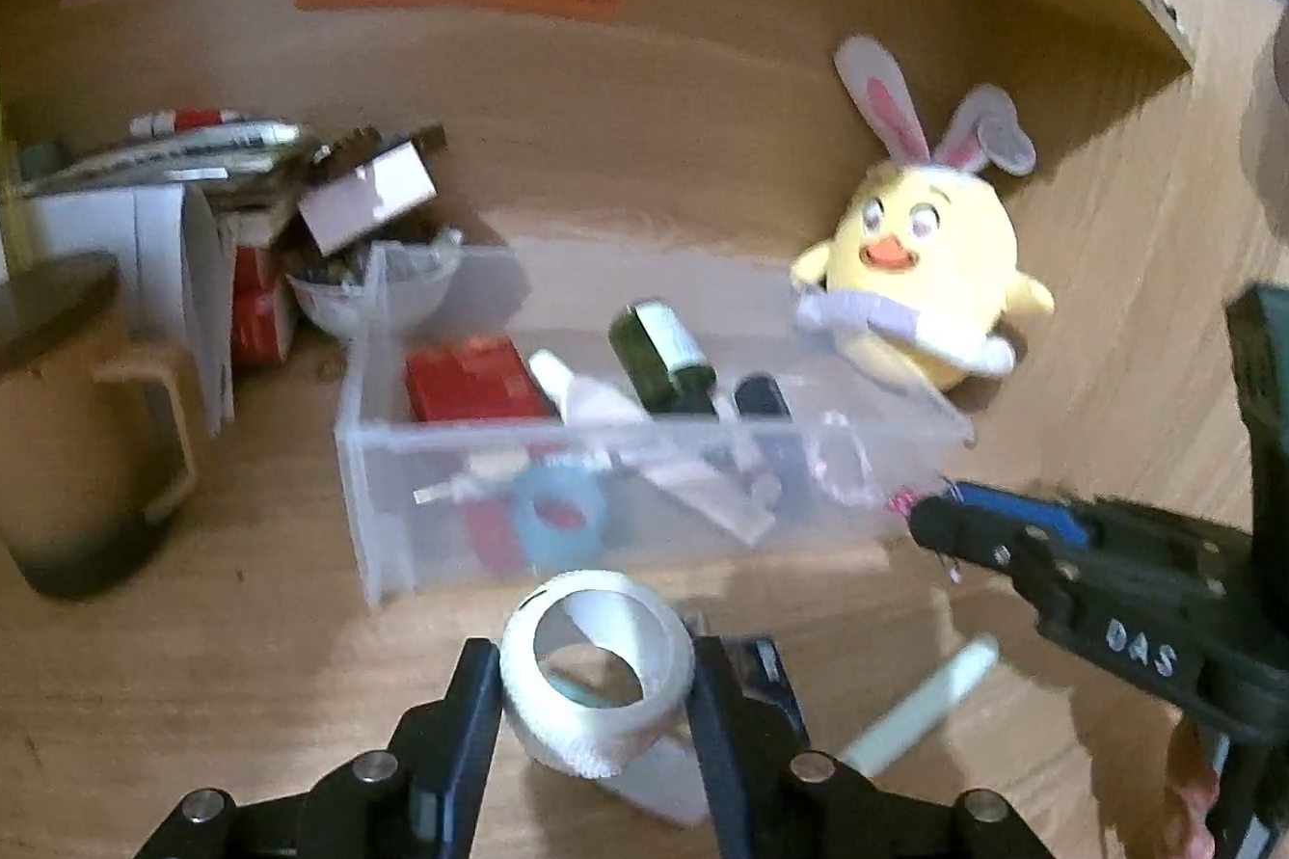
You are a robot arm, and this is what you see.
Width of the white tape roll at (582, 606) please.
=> 1.6 in
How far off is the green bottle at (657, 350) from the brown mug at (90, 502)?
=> 10.3 in
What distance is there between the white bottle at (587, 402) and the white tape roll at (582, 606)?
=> 7.2 in
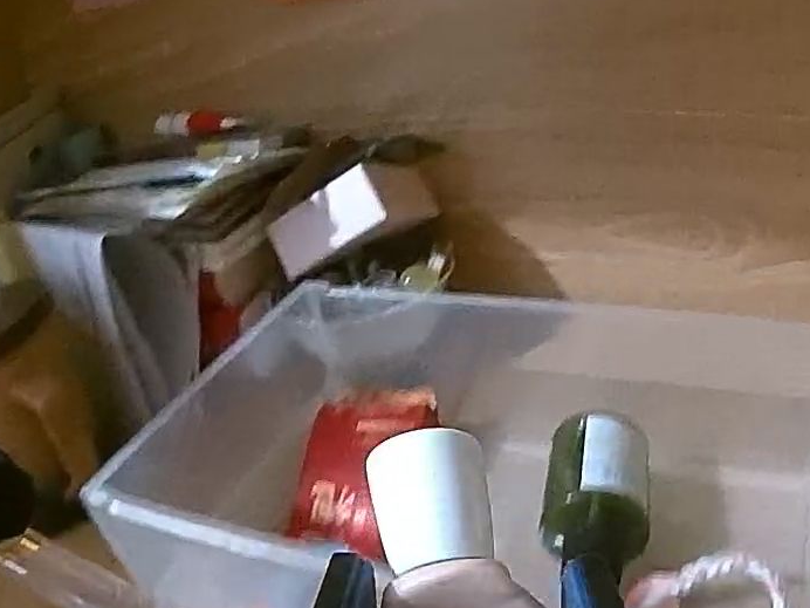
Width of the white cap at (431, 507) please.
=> 0.8 in
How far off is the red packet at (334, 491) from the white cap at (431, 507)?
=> 8.1 in
